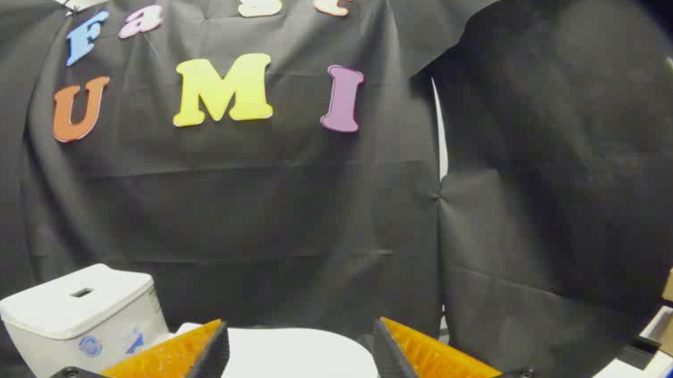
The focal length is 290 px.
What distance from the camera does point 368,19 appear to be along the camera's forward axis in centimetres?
102.7

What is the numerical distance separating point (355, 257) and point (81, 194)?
1.244 meters

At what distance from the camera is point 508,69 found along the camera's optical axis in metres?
0.591

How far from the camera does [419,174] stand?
3.457 feet

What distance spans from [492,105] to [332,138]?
0.586 m

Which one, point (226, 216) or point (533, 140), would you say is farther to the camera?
point (226, 216)

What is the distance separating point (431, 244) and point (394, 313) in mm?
366

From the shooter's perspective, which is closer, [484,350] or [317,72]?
[484,350]

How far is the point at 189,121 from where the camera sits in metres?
0.954

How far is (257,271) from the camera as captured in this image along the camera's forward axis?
102.9 centimetres

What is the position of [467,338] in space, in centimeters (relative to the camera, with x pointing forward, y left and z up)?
(81.6, -49.4, -59.7)

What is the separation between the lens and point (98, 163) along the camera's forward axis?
89.2 cm

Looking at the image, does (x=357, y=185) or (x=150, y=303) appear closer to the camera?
(x=150, y=303)

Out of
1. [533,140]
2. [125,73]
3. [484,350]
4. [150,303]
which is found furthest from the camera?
[125,73]

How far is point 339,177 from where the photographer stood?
42.06 inches

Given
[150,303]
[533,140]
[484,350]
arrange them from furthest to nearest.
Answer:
1. [484,350]
2. [533,140]
3. [150,303]

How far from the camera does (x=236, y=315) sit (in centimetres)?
101.2

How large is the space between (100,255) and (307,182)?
994mm

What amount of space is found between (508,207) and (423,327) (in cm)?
67.6

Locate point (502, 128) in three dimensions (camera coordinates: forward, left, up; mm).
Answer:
(692, -469, 206)

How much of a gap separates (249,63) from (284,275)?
96.7cm

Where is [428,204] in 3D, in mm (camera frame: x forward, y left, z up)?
(1049, -350, -62)

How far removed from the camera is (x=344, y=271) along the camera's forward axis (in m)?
1.091
